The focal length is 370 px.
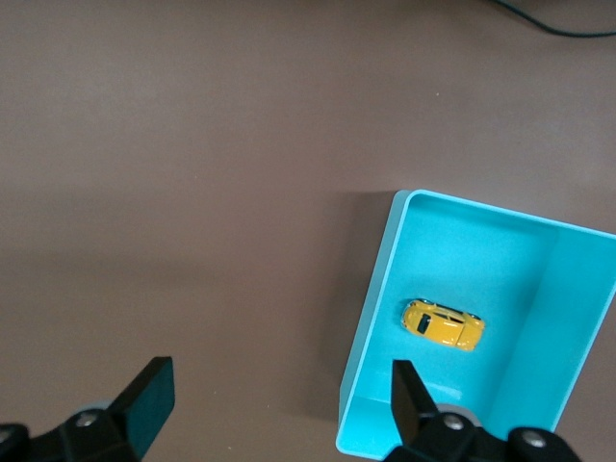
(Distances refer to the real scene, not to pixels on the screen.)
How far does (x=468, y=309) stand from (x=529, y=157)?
211 mm

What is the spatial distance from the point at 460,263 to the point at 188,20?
0.451m

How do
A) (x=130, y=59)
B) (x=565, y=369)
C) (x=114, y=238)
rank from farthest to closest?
(x=114, y=238), (x=130, y=59), (x=565, y=369)

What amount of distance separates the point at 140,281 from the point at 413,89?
432mm

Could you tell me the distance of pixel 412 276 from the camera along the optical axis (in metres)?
0.494

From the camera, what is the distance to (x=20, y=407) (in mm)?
546

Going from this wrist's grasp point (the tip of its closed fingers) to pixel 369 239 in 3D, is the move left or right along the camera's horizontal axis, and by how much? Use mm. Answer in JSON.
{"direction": "right", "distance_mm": 87}

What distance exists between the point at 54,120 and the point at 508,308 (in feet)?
2.088

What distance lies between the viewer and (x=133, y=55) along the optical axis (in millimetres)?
444

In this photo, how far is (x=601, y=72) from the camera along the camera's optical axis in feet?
1.442

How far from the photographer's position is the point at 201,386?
53.4 cm

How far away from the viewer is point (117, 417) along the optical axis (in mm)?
113

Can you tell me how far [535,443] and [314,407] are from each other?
19.31 inches

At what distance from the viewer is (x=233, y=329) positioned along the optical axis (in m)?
0.515

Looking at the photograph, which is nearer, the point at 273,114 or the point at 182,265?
the point at 273,114

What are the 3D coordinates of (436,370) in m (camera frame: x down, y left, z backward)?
(0.193, -0.177, -0.520)

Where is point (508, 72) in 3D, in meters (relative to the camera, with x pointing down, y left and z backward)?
(-0.191, -0.237, -0.441)

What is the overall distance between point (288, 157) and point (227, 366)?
0.996ft

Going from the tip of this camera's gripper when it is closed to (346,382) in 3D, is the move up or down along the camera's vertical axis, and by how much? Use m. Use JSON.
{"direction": "down", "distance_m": 0.135}

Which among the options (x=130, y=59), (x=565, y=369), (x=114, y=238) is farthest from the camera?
(x=114, y=238)

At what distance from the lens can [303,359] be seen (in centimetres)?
52.2

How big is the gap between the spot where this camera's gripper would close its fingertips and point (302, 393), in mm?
407

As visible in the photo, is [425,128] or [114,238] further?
[114,238]

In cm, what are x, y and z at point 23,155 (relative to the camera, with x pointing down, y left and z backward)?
(-9.9, 36.7, -47.1)

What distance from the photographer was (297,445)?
551 mm

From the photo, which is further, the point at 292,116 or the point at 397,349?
the point at 397,349

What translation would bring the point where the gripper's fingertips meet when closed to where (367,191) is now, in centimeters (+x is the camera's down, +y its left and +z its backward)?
(-11.2, -8.3, -30.9)
